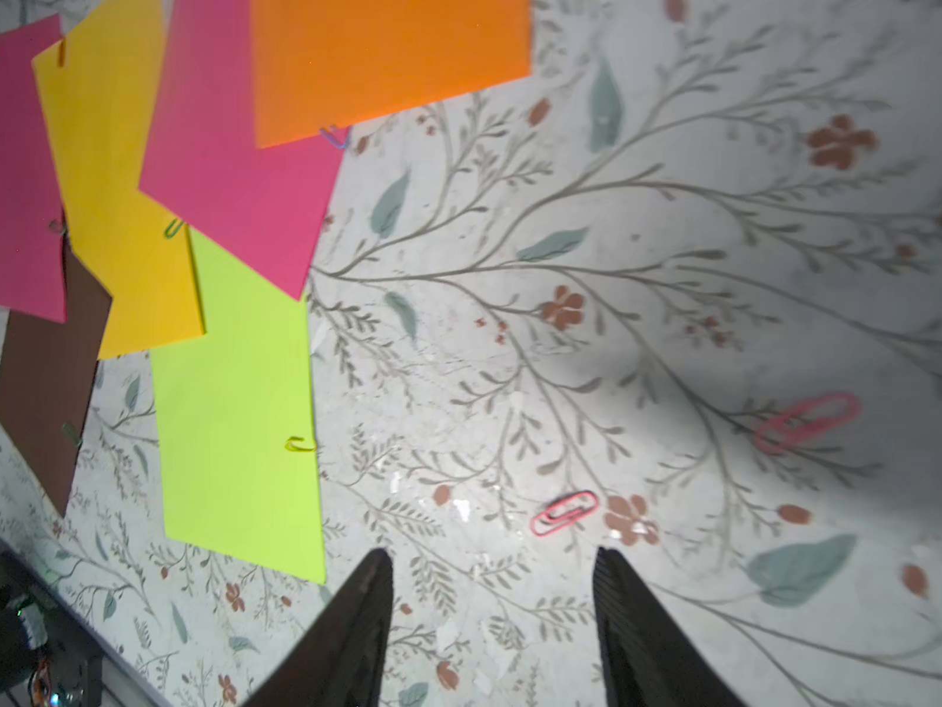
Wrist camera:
Is the claw right of the pink paperclip at [792, 435]? Yes or no? Answer: no
In which vertical direction within the image would the gripper move away from the pink paperclip at [792, 435]? Answer: down
